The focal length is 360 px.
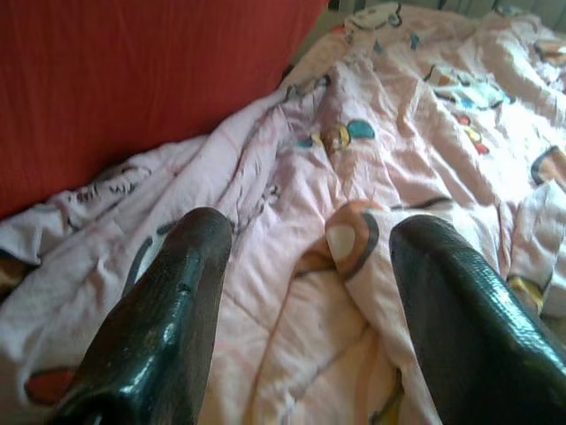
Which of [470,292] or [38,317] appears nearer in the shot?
[470,292]

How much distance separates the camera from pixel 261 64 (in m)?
0.566

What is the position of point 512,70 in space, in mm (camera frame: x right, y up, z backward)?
(549, 334, -844)

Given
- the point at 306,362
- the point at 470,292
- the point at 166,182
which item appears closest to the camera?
the point at 470,292

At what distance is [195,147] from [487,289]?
1.557 feet

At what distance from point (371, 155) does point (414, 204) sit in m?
0.109

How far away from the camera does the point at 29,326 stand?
319 mm

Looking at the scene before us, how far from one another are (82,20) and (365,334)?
0.350 metres

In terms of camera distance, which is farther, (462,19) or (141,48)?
(462,19)

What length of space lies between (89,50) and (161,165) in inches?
7.02

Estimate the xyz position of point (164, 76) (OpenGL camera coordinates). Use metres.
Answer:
(-0.128, 0.145, -0.388)

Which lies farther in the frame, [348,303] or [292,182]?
[292,182]

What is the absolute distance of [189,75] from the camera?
1.387ft

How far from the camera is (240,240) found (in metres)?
0.439

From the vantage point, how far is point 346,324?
345mm

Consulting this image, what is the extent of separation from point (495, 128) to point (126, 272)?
0.701m

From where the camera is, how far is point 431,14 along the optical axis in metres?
1.073

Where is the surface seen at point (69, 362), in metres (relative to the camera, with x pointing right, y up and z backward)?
(-0.196, -0.140, -0.326)

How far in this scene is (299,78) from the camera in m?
0.842

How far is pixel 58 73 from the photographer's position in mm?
280

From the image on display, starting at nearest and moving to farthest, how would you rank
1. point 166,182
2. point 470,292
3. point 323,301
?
point 470,292
point 323,301
point 166,182

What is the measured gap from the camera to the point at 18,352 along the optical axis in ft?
1.022

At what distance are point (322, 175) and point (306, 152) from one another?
2.25 inches
